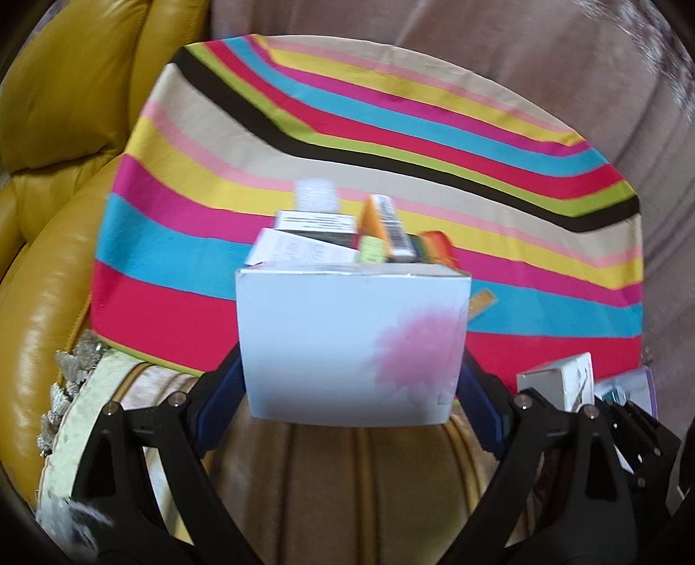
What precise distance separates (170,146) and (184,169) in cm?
3.4

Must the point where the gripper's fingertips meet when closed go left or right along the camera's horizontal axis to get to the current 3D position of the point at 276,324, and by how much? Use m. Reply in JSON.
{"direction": "left", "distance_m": 0.026}

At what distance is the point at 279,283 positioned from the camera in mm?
88

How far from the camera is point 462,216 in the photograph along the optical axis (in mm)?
329

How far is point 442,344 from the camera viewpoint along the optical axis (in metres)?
0.09

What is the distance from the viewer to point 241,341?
0.09m

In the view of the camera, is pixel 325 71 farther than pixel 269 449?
Yes

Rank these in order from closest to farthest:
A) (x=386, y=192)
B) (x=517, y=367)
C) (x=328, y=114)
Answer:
(x=517, y=367), (x=386, y=192), (x=328, y=114)

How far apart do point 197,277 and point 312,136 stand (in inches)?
11.25

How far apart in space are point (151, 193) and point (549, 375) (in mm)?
360

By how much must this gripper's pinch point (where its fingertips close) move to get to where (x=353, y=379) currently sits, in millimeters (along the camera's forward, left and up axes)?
(-39, -2, -3)

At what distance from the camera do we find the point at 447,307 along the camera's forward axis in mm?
89

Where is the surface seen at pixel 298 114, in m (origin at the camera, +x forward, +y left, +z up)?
(0.374, 0.084, 0.256)

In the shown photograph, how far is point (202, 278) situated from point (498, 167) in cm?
53.9

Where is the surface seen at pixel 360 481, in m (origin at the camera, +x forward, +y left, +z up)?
(0.107, -0.005, -0.107)

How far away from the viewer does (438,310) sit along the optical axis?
89 millimetres

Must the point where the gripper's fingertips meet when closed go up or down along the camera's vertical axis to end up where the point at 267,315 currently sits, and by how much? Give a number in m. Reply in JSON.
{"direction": "up", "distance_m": 0.020}

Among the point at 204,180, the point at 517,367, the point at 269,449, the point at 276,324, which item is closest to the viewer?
the point at 276,324

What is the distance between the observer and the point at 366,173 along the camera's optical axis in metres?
0.35

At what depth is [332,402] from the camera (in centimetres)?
9.2

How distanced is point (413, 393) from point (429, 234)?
18.9 centimetres

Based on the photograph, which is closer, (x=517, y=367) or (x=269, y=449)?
(x=269, y=449)

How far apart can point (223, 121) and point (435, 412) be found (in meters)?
0.36

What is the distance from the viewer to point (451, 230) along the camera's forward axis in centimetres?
30.8

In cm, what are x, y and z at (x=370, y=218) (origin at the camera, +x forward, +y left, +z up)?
(23.0, -1.8, 4.7)

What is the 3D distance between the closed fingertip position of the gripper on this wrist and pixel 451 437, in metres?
0.10

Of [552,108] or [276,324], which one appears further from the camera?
[552,108]
